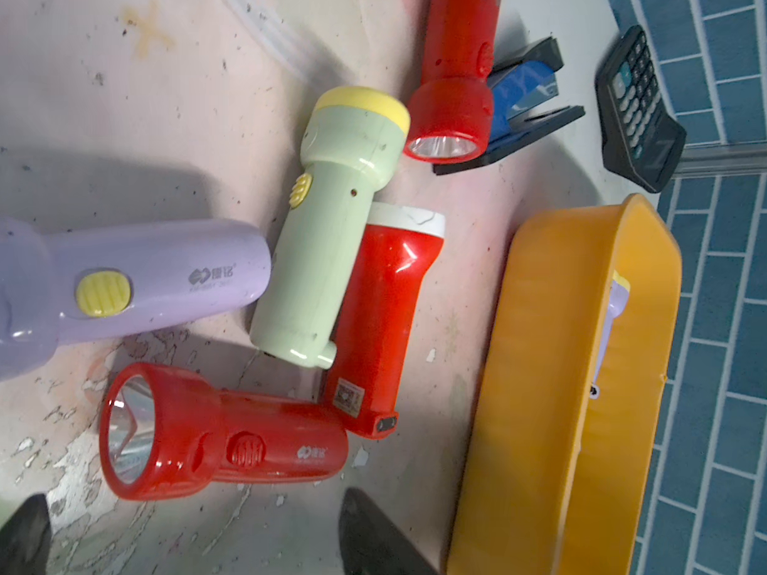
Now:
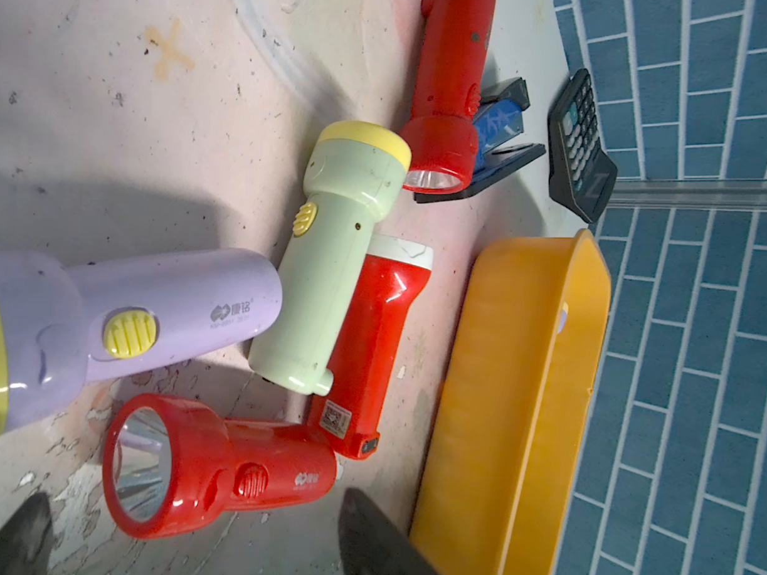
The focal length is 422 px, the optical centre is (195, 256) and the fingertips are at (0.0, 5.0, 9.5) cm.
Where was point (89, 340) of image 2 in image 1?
[61, 298]
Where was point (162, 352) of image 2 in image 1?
[140, 314]
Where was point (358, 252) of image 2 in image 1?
[356, 219]
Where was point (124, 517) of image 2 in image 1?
[117, 481]
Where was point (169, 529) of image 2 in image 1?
[156, 490]
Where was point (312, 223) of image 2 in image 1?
[307, 193]
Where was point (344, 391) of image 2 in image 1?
[356, 368]
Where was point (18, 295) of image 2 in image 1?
out of view
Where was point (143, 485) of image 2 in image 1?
[135, 451]
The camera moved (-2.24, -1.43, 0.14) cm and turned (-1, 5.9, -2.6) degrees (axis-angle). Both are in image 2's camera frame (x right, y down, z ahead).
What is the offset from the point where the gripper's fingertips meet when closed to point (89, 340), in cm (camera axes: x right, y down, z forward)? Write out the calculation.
Same point in image 1: (61, 298)
Lens distortion: small
With the camera's turn undone = (61, 298) rotated by (1, -5.9, 2.6) degrees = (10, 285)
Disparity in x = 10 − 89 = -79 px
Pixels from centre = 10 − 195 = -185 px
Depth = (focal length × move right − pixels from centre × move ahead) / disparity = (422 × (-2.24) − (-185) × 0.14) / (-79) = (-945.28 − (-25.9)) / (-79) = -919.38 / (-79) = 11.6 cm
Right of the camera = (x − centre x) × depth / focal length = (89 − 195) × 11.6 / 422 = -2.9 cm
Down from the camera = (y − centre y) × depth / focal length = (340 − 256) × 11.6 / 422 = 2.3 cm
From the fingertips = (right, down, depth) − fingertips = (-2.9, 2.3, 11.6) − (0.0, 5.0, 9.5) = (-2.9, -2.7, 2.1) cm
Between the fingers? no
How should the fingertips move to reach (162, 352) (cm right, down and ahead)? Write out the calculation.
Same point in image 1: (140, 314)
Lens distortion: small
With the camera's turn undone = (140, 314) rotated by (1, -5.9, 2.6) degrees = (93, 304)
Disparity in x = 93 − 162 = -69 px
Pixels from centre = 93 − 195 = -102 px
Depth = (focal length × move right − pixels from centre × move ahead) / disparity = (422 × (-2.24) − (-102) × 0.14) / (-69) = (-945.28 − (-14.28)) / (-69) = -931 / (-69) = 13.5 cm
Right of the camera ≈ -1.0 cm
Down from the camera ≈ 2.9 cm
From the fingertips = (right, down, depth) − fingertips = (-1.0, 2.9, 13.5) − (0.0, 5.0, 9.5) = (-1.0, -2.1, 4.0) cm
Between the fingers? no
